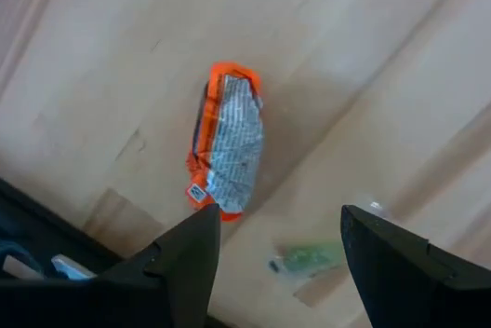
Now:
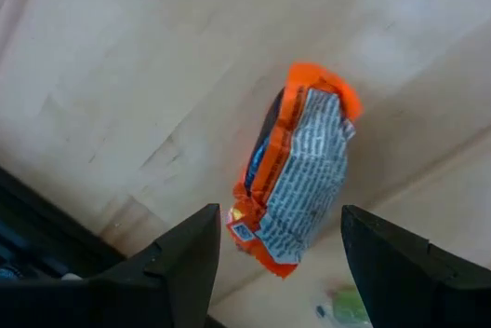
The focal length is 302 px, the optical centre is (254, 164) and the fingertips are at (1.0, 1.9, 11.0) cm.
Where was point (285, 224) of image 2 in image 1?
[224, 175]
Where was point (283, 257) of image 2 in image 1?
[228, 206]
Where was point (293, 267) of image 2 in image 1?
[238, 216]
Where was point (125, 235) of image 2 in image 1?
[105, 224]
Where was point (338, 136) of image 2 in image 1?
[252, 107]
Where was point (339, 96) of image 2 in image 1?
[249, 80]
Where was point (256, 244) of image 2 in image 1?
[207, 200]
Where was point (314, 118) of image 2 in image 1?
[234, 96]
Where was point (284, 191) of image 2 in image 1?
[219, 148]
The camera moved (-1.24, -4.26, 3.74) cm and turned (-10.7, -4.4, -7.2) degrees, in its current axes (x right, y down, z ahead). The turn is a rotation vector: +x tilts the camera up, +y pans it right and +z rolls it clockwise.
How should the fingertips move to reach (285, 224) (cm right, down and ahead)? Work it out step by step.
Match in image 1: (224, 175)
Lens distortion: small
Corrected for the turn = (224, 175) rotated by (10.7, 4.4, 7.2) degrees = (250, 116)
Disparity in y = 116 − 224 = -108 px
Pixels from centre = 116 − 164 = -48 px
Depth = (focal length × move down − pixels from centre × move ahead) ÷ disparity = (302 × (-4.26) − (-48) × 3.74) ÷ (-108) = (-1286.52 − (-179.52)) ÷ (-108) = -1107 ÷ (-108) = 10.2 cm
Right of the camera = (x − centre x) × depth ÷ focal length = (285 − 254) × 10.2 ÷ 302 = 1.0 cm
Down from the camera = (y − centre y) × depth ÷ focal length = (224 − 164) × 10.2 ÷ 302 = 2.0 cm
From the fingertips = (right, down, depth) − fingertips = (1.0, 2.0, 10.2) − (1.0, 1.9, 11.0) = (0.0, 0.1, -0.8) cm
Would the fingertips close on that exact spot? yes
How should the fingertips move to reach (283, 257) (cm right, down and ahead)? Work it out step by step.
Match in image 1: (228, 206)
Lens distortion: small
Corrected for the turn = (228, 206) rotated by (10.7, 4.4, 7.2) degrees = (250, 147)
Disparity in y = 147 − 257 = -110 px
Pixels from centre = 147 − 164 = -17 px
Depth = (focal length × move down − pixels from centre × move ahead) ÷ disparity = (302 × (-4.26) − (-17) × 3.74) ÷ (-110) = (-1286.52 − (-63.58)) ÷ (-110) = -1222.94 ÷ (-110) = 11.1 cm
Right of the camera = (x − centre x) × depth ÷ focal length = (283 − 254) × 11.1 ÷ 302 = 1.1 cm
Down from the camera = (y − centre y) × depth ÷ focal length = (257 − 164) × 11.1 ÷ 302 = 3.4 cm
From the fingertips = (right, down, depth) − fingertips = (1.1, 3.4, 11.1) − (1.0, 1.9, 11.0) = (0.1, 1.5, 0.1) cm
Would the fingertips close on that exact spot? maybe
